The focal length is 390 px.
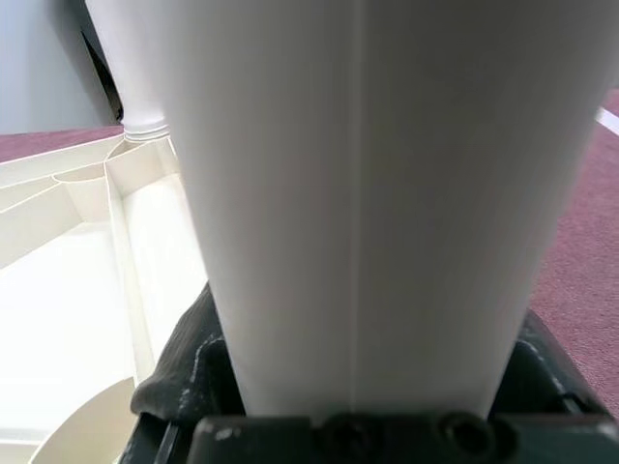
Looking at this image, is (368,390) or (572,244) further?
(572,244)

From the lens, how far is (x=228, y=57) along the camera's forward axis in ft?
0.152

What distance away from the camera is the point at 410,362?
0.064 m

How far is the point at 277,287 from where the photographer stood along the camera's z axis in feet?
0.199

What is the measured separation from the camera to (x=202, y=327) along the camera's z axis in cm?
6.7

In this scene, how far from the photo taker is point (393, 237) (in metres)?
0.053

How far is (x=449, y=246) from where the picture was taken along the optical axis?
0.177 feet

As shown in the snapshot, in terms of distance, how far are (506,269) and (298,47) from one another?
0.043 metres

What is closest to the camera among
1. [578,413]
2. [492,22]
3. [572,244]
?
[492,22]

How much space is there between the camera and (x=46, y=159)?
33.0 cm

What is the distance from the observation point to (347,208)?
0.052 metres

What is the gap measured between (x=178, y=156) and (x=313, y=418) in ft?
0.169

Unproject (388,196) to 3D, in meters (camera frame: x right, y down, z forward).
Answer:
(0.010, -0.004, 0.051)

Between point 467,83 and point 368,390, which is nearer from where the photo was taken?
point 467,83

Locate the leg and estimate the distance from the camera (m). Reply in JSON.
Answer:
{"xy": [368, 193], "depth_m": 0.051}

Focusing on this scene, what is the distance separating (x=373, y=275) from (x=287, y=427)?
27mm

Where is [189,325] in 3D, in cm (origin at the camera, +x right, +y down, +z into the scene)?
(-2.1, 1.7, 6.8)
